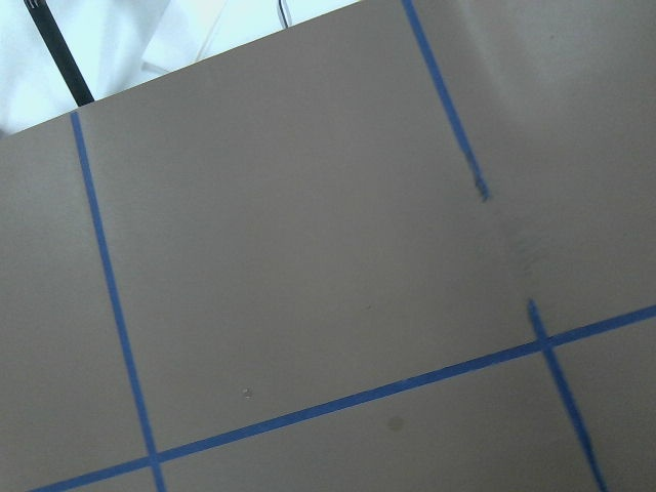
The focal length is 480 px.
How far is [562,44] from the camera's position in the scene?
0.473m

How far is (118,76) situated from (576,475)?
0.722m

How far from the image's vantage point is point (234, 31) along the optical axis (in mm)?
641

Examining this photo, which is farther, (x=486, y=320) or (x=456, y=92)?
(x=456, y=92)

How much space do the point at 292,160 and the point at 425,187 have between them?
14.1cm

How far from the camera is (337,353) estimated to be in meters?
0.467

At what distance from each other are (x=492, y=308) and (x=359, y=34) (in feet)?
1.036

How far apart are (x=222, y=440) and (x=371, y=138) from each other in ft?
1.112

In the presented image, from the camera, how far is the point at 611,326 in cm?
42.9

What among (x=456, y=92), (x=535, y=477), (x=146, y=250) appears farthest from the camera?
(x=146, y=250)

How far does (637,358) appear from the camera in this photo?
42.1 centimetres

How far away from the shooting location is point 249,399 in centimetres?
47.5

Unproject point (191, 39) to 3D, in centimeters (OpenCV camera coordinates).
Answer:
(-18.8, -28.7, 65.3)

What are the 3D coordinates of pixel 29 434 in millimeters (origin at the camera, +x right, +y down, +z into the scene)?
(-322, 199, 510)

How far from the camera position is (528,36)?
47.9 cm

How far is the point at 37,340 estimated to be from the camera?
20.59 inches

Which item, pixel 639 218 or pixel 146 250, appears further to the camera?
pixel 146 250

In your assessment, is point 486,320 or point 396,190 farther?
point 396,190

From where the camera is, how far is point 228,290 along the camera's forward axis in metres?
0.494

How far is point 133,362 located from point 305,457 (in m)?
0.205

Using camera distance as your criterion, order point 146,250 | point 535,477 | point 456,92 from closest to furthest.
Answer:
point 535,477, point 456,92, point 146,250

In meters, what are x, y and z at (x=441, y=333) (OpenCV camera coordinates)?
(0.107, 0.081, 0.453)

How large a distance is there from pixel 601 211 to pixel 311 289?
0.284 m
